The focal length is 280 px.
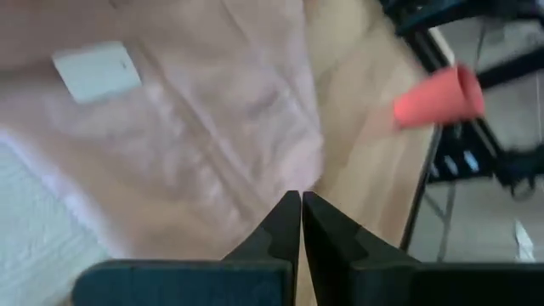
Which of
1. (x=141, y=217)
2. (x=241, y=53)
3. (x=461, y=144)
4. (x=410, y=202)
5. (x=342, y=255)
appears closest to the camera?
(x=342, y=255)

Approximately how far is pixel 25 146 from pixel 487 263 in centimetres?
24.5

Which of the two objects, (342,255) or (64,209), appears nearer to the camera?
(342,255)

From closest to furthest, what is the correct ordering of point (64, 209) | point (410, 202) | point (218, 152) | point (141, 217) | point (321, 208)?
point (321, 208) → point (64, 209) → point (141, 217) → point (218, 152) → point (410, 202)

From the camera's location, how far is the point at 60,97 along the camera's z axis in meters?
0.20

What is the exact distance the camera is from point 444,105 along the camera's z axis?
0.37 m

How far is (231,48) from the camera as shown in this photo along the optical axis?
0.997ft

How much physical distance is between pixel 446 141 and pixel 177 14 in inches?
23.01

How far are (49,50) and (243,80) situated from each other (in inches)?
6.58

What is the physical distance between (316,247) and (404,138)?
17.27 inches

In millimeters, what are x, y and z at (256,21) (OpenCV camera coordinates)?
(-22, -164, 336)

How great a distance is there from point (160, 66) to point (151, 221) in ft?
0.45

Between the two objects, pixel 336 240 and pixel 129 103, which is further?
pixel 129 103

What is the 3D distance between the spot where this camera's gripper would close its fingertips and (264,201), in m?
0.17

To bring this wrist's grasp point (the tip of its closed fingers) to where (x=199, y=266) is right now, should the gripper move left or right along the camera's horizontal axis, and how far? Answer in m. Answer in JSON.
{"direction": "left", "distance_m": 0.020}

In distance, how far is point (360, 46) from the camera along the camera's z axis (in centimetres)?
46.1

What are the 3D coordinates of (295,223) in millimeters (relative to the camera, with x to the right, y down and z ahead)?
(6, 19, 76)

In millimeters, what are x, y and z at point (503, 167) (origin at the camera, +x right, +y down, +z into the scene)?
(497, 27, 589)

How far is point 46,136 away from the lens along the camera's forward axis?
0.19 metres

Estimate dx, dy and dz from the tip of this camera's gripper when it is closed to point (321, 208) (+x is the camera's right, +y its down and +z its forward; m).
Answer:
(0.005, -0.002, -0.022)

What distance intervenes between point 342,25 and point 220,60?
0.25 meters

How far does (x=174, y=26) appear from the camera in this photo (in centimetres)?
27.0

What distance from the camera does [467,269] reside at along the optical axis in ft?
0.11

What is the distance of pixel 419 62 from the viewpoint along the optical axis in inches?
21.92

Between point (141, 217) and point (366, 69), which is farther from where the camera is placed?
point (366, 69)

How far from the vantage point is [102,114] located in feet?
0.70

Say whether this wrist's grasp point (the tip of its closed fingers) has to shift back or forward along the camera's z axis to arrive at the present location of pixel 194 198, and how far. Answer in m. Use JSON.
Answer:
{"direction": "forward", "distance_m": 0.131}
